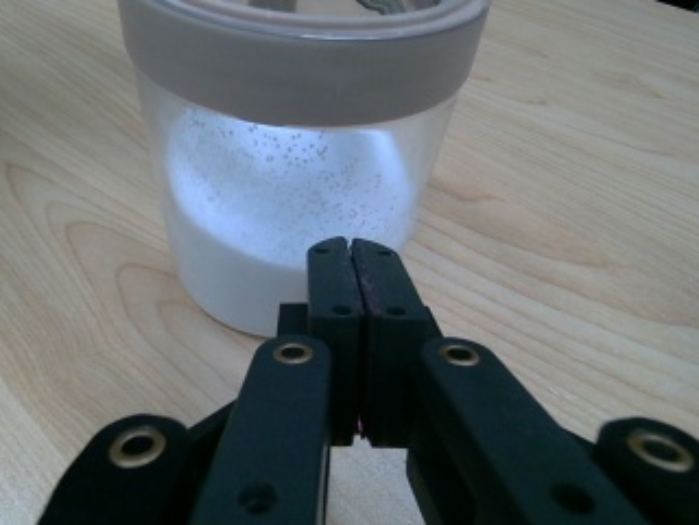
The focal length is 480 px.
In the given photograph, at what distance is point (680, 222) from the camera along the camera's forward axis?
210 mm

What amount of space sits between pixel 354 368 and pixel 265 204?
0.042m

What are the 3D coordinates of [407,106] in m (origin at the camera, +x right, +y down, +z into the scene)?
(0.011, -0.029, 0.090)

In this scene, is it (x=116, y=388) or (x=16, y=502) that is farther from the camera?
(x=116, y=388)

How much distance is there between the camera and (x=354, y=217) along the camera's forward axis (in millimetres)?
93

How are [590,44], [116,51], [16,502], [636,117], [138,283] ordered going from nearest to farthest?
1. [16,502]
2. [138,283]
3. [116,51]
4. [636,117]
5. [590,44]

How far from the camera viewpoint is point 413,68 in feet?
0.280

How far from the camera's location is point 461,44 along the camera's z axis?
3.59 inches

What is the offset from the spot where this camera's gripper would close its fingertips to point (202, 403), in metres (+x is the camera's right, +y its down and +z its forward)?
(-0.039, 0.032, 0.013)

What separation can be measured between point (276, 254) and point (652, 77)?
11.79 inches

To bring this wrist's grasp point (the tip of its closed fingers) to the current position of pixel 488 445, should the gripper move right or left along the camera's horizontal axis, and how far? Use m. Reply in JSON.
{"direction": "right", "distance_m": 0.017}

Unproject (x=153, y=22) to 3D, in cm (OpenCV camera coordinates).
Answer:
(-3.5, -4.2, 8.1)

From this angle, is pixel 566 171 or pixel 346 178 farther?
pixel 566 171

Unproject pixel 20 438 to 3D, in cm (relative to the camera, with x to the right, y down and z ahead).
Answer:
(-8.3, 4.5, 11.3)

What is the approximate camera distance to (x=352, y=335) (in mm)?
79

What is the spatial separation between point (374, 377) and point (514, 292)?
0.346ft

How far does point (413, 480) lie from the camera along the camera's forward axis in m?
0.079

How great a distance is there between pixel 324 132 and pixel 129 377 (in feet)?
0.290

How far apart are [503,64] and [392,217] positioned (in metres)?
0.236

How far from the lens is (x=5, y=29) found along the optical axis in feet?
0.816

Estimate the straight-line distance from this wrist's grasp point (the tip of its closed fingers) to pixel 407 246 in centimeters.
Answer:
6.9

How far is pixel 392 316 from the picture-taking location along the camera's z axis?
0.078m

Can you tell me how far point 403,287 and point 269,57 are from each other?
4.5 centimetres

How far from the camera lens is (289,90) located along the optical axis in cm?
8.1

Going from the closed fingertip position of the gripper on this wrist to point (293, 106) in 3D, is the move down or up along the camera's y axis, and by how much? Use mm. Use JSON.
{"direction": "up", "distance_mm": 34}

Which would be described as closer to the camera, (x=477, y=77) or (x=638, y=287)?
(x=638, y=287)

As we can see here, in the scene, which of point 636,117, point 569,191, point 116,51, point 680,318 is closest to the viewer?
point 680,318
